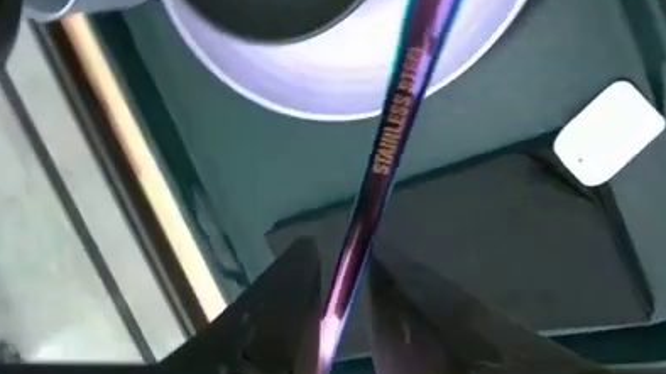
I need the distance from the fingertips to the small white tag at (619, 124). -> about 24 cm
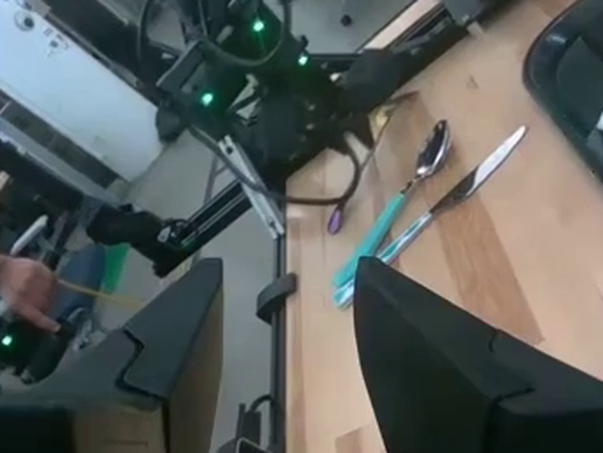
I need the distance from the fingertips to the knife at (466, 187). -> about 44 cm
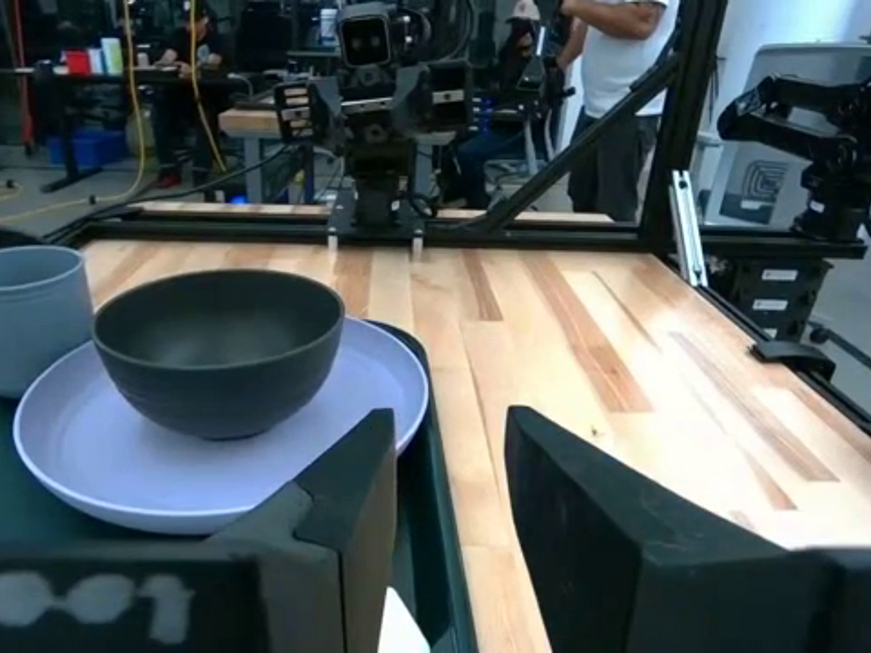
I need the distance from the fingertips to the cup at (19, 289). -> about 38 cm
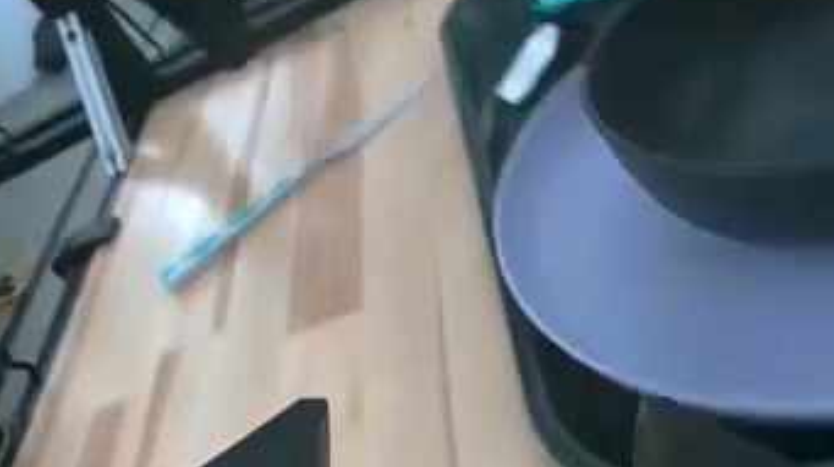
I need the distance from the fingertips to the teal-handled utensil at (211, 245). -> about 43 cm
